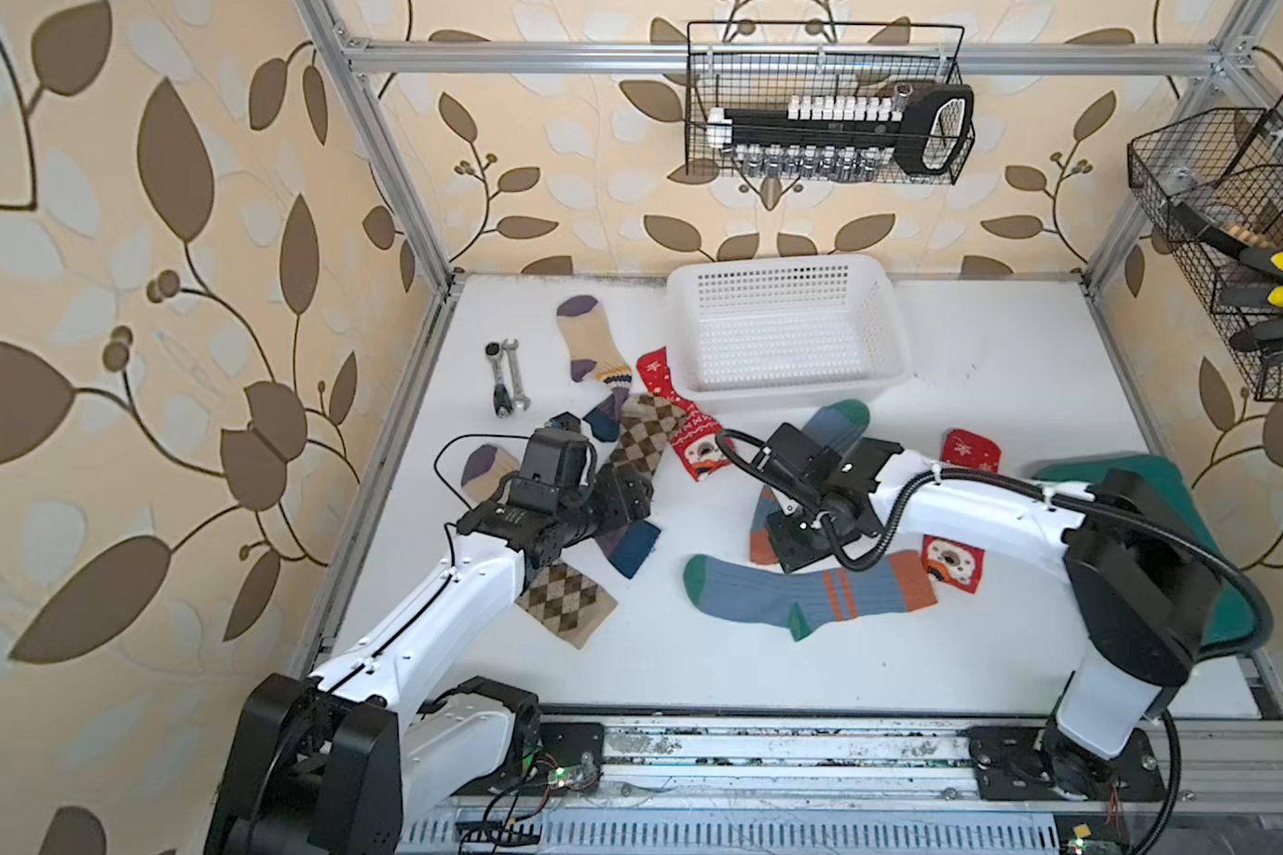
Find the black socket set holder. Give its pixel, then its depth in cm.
(928, 128), 85.3 cm
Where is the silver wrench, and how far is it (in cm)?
(510, 346), 113.0 cm
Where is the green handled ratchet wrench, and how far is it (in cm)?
(503, 402), 104.9 cm
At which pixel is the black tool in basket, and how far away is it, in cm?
(1276, 337), 65.2 cm
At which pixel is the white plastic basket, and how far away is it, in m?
(743, 334), 1.152 m
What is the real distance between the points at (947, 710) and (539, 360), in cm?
74.8
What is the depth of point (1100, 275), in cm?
123.0
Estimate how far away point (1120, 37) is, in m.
0.932
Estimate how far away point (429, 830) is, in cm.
71.5
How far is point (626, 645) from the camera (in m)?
0.856
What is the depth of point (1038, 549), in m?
0.500
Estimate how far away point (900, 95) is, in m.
0.815
